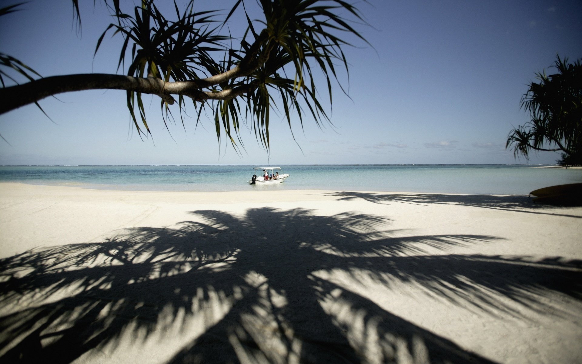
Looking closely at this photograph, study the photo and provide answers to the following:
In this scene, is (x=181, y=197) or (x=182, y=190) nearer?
(x=181, y=197)

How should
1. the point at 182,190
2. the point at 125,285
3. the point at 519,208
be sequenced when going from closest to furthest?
the point at 125,285, the point at 519,208, the point at 182,190

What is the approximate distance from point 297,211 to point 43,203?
8.98m

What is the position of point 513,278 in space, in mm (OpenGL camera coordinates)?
(2926, -1274, -3152)

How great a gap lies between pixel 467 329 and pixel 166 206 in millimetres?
9162

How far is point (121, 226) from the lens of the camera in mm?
6023

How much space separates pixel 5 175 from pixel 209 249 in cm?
5887

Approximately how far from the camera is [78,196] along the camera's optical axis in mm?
12586

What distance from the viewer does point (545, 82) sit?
8508 mm

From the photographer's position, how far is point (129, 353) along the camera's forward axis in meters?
1.98

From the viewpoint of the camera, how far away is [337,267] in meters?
3.61

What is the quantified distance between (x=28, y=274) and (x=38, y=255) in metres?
0.87

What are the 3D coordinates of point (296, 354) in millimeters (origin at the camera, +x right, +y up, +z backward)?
(44, -1414, -1966)

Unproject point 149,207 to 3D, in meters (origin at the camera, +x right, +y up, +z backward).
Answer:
(-5.08, -0.91, -8.59)

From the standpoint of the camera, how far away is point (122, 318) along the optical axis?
238 centimetres

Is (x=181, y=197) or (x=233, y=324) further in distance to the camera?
(x=181, y=197)

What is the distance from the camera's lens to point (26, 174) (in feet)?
156

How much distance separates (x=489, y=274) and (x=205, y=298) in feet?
12.3

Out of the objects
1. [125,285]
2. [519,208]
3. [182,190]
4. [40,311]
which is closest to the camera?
[40,311]

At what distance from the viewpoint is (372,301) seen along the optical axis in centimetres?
270

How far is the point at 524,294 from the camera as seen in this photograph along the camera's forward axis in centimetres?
274

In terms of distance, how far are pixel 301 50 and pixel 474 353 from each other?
2798 mm

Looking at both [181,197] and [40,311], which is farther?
[181,197]
